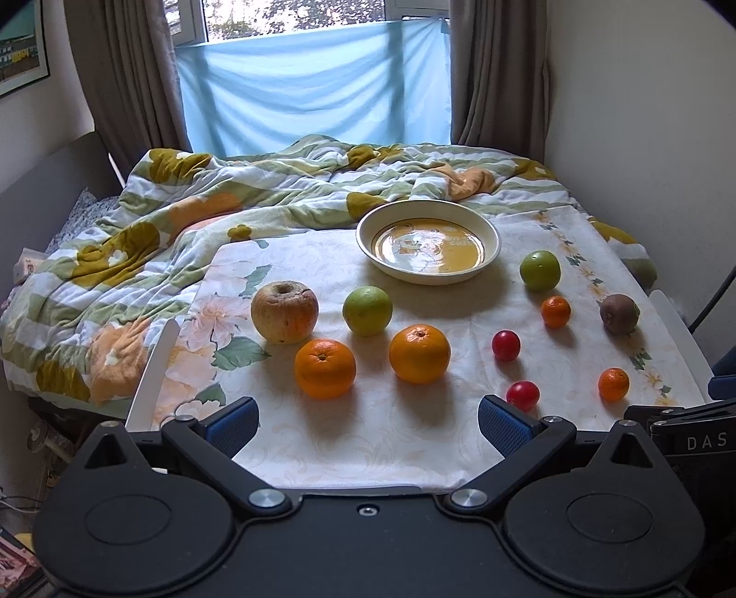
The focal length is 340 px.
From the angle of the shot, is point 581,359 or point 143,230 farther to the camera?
point 143,230

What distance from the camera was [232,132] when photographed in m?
1.40

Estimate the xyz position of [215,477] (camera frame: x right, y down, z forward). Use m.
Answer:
(-0.034, 0.035, 0.065)

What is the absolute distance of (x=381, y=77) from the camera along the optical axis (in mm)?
1288

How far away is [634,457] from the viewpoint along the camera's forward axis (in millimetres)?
70

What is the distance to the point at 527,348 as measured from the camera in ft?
1.12

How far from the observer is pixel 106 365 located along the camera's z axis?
0.60 metres

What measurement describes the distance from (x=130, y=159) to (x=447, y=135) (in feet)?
5.18

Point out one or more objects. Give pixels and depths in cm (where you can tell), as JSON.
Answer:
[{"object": "floral-clothed table", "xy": [368, 451], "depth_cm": 27.6}, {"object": "wrinkled apple", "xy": [284, 312], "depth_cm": 32.3}, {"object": "cream bowl", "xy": [491, 230], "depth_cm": 44.9}, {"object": "green citrus", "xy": [367, 309], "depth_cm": 34.0}, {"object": "rumpled flowered quilt", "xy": [138, 230], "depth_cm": 84.8}, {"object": "curtained window", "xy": [313, 88]}]

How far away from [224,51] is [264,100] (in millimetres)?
336

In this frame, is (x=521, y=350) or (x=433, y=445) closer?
(x=433, y=445)

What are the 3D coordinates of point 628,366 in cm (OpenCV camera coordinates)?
(30.1, 5.2, 31.0)

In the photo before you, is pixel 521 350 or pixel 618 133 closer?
pixel 521 350

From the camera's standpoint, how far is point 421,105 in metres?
1.40

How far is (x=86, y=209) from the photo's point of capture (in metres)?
0.98

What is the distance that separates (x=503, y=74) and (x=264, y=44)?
1.07m

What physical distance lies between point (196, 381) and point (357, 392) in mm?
175

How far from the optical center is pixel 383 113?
55.75 inches
